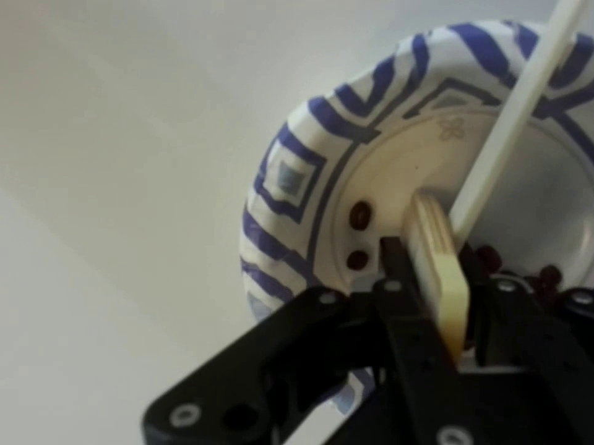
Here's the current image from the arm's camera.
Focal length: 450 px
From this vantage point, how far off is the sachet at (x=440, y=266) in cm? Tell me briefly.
Close to 12.5 cm.
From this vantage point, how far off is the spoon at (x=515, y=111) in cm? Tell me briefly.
Close to 12.0 cm.
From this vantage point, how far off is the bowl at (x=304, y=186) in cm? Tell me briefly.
Close to 14.0 cm.
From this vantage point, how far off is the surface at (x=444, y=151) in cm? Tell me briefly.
Close to 15.2 cm.
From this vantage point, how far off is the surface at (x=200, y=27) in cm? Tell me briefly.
Close to 15.8 cm.
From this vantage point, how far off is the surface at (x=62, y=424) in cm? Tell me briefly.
Close to 25.8 cm.
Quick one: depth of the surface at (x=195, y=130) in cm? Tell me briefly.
I'd say 17.3 cm.
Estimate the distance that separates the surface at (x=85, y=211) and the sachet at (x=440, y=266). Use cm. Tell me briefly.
About 14.8 cm apart.
